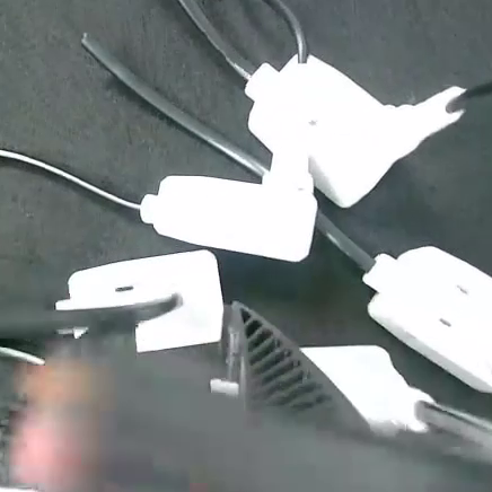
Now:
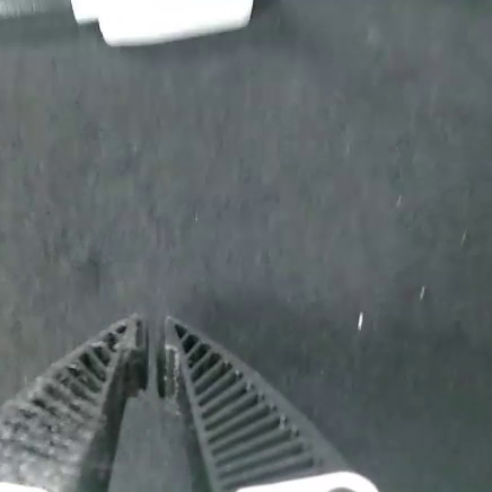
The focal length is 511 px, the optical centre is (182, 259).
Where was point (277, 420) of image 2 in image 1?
on the gripper
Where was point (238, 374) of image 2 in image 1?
on the gripper
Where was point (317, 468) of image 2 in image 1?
on the gripper
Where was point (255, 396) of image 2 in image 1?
on the gripper
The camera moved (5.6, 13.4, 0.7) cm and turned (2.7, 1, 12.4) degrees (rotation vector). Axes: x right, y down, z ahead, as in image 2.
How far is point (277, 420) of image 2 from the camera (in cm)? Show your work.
In image 1: it moves with the camera, so can't triangulate
Estimated depth ≈ 9.7 cm
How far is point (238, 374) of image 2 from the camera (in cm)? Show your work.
In image 1: it moves with the camera, so can't triangulate
Estimated depth ≈ 11.0 cm
